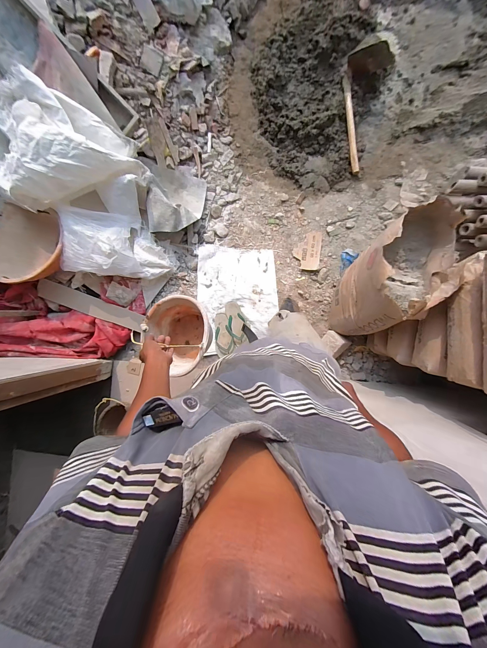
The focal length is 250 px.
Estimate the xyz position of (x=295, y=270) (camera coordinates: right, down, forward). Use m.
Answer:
(0.275, -0.287, 1.345)

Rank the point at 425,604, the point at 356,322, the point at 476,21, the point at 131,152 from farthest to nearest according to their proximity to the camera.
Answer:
the point at 476,21 → the point at 131,152 → the point at 356,322 → the point at 425,604

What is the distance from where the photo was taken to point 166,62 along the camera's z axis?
1291 mm

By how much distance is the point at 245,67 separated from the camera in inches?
57.57

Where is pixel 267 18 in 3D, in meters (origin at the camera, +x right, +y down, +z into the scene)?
(0.136, -1.758, 1.446)

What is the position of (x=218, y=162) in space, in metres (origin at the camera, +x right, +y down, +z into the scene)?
(-0.148, -0.942, 1.466)

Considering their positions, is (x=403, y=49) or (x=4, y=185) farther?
(x=403, y=49)

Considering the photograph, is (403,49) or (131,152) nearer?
(131,152)

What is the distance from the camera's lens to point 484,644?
0.139 m

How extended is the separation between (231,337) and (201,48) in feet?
5.226

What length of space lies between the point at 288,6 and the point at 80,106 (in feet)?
4.448

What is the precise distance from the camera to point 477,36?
4.326ft

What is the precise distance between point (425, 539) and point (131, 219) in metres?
1.434

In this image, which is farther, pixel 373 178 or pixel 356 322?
pixel 373 178

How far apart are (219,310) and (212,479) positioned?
3.952 ft

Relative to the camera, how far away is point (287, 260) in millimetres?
1352

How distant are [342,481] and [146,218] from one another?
1.372 meters

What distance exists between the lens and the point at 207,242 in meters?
1.401

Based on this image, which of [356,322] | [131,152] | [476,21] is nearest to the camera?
[356,322]

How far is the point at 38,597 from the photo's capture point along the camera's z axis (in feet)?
0.538

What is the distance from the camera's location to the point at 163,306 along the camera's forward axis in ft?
2.977

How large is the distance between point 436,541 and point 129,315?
4.691 ft

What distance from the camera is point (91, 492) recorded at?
0.732 feet
